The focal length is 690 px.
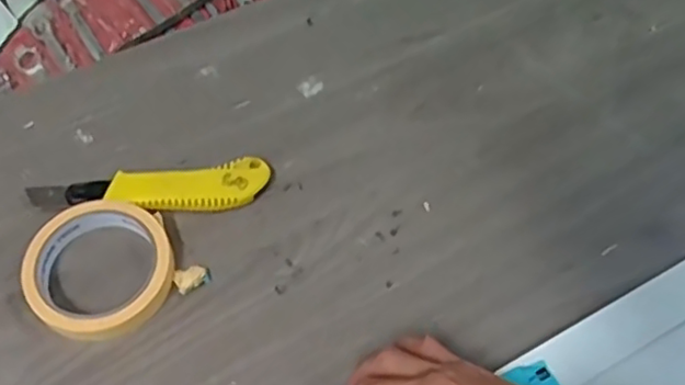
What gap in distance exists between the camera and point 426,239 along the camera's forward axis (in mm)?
512

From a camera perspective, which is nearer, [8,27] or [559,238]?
[559,238]

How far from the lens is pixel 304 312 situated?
47.7cm

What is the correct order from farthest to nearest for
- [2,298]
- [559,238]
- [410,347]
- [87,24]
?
[87,24]
[559,238]
[2,298]
[410,347]

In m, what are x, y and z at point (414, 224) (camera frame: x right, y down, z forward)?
(0.054, 0.024, 0.517)

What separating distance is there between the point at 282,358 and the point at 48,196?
0.212 m

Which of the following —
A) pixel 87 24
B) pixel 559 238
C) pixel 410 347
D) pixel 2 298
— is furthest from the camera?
pixel 87 24

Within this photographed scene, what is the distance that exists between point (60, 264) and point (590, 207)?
39.8 cm

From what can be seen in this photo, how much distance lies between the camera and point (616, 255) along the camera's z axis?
51.2cm

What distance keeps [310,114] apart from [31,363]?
276 millimetres

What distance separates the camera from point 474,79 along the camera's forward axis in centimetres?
58.8

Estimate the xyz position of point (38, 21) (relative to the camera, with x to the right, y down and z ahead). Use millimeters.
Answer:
(-392, -221, 892)

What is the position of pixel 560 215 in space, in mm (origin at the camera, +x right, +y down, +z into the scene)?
(170, 18, 534)

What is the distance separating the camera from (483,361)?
46.6cm

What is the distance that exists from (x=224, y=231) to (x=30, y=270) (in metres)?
0.133

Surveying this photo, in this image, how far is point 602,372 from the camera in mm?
445

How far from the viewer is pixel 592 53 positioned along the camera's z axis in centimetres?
60.1

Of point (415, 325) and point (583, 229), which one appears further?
point (583, 229)

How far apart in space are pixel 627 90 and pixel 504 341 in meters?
0.251

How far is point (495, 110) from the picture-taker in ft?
1.881

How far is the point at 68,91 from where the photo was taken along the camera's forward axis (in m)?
0.564

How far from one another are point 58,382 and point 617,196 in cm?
43.2

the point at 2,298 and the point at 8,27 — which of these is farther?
the point at 8,27
